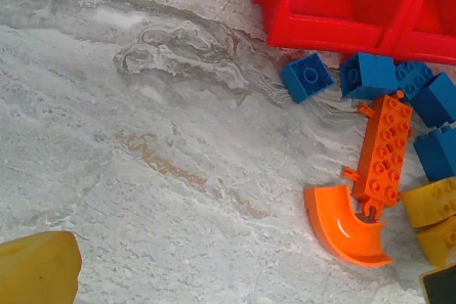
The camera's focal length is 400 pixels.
The TCP must translate sideways to align with the red bins @ [334, 30], by 1.9 inches right.
The depth of the red bins @ [334, 30] is 13.1 inches.
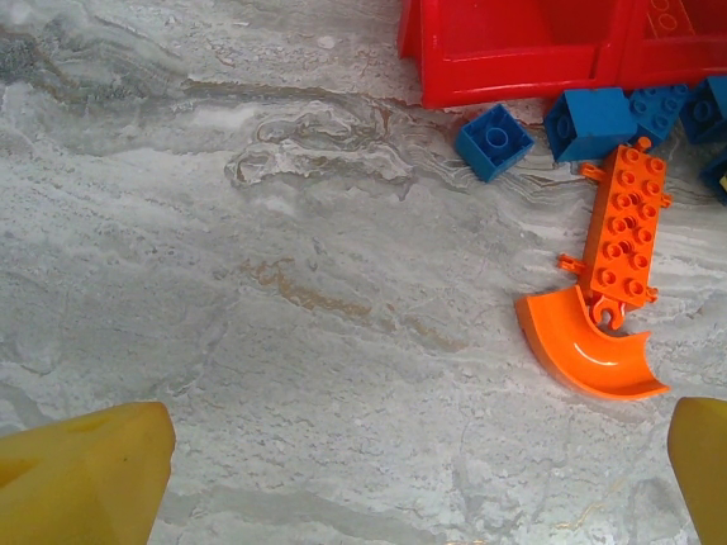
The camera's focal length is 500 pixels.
The TCP must translate sideways to align with the long orange brick @ [627, 228], by 4.7 inches right.
The depth of the long orange brick @ [627, 228] is 11.1 inches.
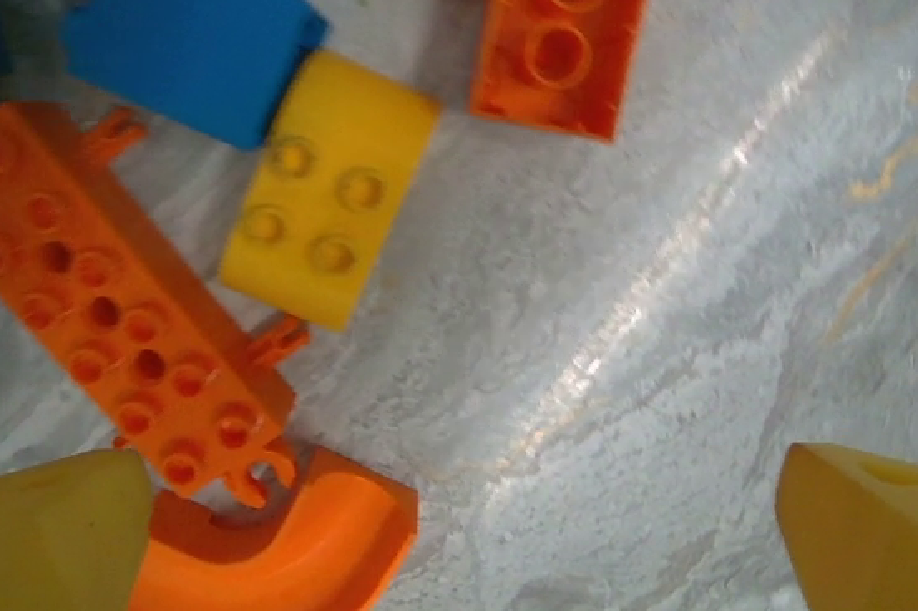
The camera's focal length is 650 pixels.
The TCP must translate sideways to align with the yellow brick @ [327, 205], by 1.1 inches left.
The depth of the yellow brick @ [327, 205] is 5.6 inches.
